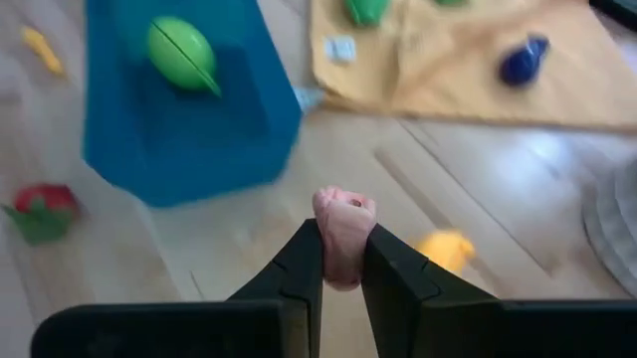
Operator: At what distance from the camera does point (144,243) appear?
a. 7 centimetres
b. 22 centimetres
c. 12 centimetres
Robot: b
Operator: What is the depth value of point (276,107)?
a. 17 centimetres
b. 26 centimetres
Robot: b
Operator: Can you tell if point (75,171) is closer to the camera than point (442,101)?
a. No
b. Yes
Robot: b
